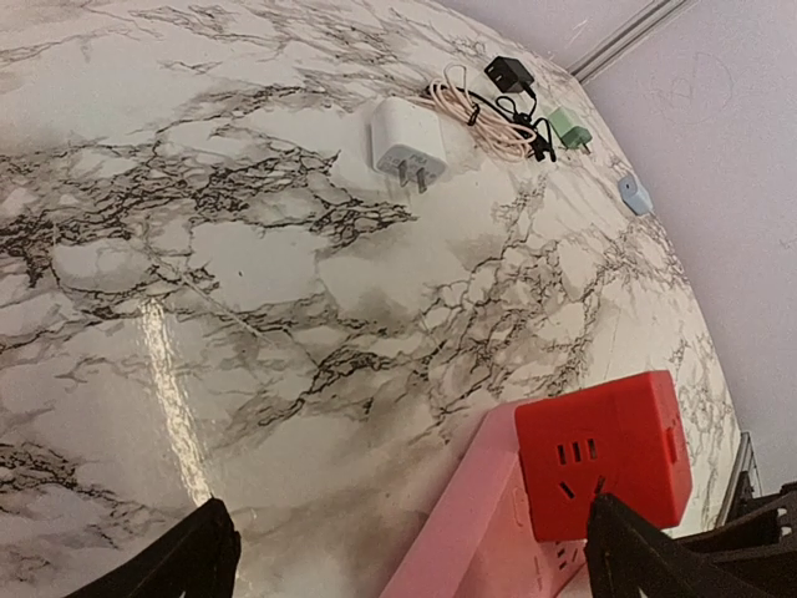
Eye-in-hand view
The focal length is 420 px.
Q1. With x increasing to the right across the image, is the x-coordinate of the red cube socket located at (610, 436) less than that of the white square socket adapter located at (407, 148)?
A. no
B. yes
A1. A. no

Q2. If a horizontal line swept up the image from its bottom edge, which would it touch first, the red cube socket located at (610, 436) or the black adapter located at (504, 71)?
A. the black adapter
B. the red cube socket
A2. B. the red cube socket

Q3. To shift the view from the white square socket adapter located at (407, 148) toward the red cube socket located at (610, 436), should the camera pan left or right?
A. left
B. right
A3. B. right

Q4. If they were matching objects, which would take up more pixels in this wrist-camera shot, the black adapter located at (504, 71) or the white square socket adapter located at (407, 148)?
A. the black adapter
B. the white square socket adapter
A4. B. the white square socket adapter

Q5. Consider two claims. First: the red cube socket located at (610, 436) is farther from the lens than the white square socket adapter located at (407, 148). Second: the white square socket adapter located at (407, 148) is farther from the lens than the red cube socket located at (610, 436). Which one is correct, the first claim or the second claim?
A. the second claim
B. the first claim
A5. A. the second claim

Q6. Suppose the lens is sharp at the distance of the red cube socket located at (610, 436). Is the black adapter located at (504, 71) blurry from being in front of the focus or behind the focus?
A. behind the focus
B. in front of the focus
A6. A. behind the focus

